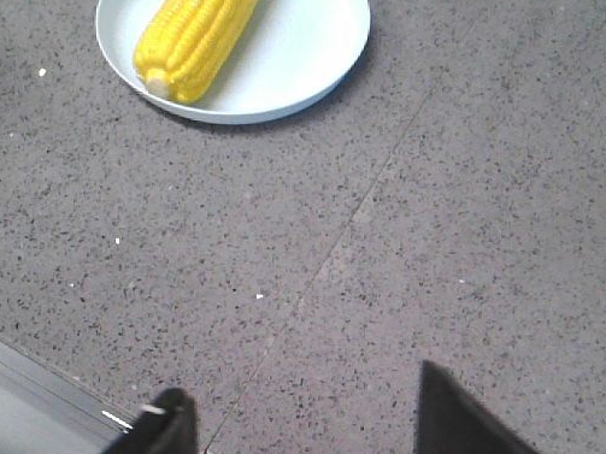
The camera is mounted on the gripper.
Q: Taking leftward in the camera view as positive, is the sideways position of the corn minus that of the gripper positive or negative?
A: positive
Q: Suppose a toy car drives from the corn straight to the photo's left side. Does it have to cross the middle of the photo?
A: no
